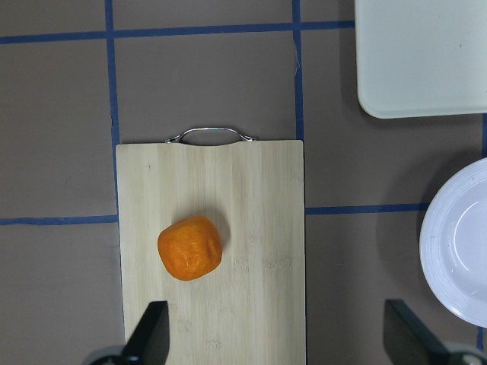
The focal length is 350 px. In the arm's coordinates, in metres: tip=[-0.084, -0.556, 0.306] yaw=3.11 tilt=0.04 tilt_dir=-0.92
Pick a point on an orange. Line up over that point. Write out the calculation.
Orange: pixel (190, 243)
Going straight down, the gripper lands at: (261, 211)
Offset right in the picture ≈ -0.080 m
Offset up in the picture ≈ -0.028 m
Picture right, in the arm's axes = (cos(yaw), sin(yaw)) = (cos(3.11), sin(3.11)) = (-1.000, 0.032)
Picture up, in the arm's axes = (-sin(yaw), cos(yaw)) = (-0.032, -1.000)
Move = offset right × picture right + offset up × picture up = -0.080 × (-1.000, 0.032) + (-0.028) × (-0.032, -1.000) = (0.081, 0.025) m
Target = tip + move = (-0.084, -0.556) + (0.081, 0.025) = (-0.003, -0.531) m
Distance to move = √(0.081² + 0.025²) = 0.085 m
Lined up before the move (within 0.02 m)? 0.085 ≥ 0.02, so no
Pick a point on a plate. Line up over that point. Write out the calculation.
Plate: pixel (453, 230)
Going straight down, the gripper lands at: (261, 211)
Offset right in the picture ≈ 0.245 m
Offset up in the picture ≈ -0.025 m
Picture right, in the arm's axes = (cos(yaw), sin(yaw)) = (cos(3.11), sin(3.11)) = (-1.000, 0.032)
Picture up, in the arm's axes = (-sin(yaw), cos(yaw)) = (-0.032, -1.000)
Move = offset right × picture right + offset up × picture up = 0.245 × (-1.000, 0.032) + (-0.025) × (-0.032, -1.000) = (-0.244, 0.033) m
Target = tip + move = (-0.084, -0.556) + (-0.244, 0.033) = (-0.328, -0.523) m
Distance to move = √((-0.244)² + 0.033²) = 0.246 m
Lined up before the move (within 0.02 m)? 0.246 ≥ 0.02, so no
